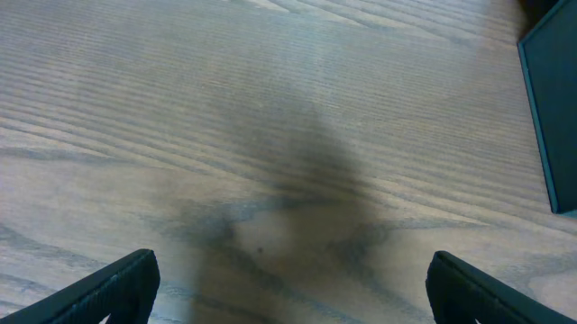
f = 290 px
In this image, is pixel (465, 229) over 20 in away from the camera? No.
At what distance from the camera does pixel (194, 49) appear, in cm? Close to 25.1 cm.
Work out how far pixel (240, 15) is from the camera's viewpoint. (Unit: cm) The camera is 27.3 cm from pixel (240, 15).
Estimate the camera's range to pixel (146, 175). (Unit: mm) It's about 200 mm away.
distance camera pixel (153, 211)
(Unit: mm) Depth: 190 mm.
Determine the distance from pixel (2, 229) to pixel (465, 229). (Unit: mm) I get 299 mm.
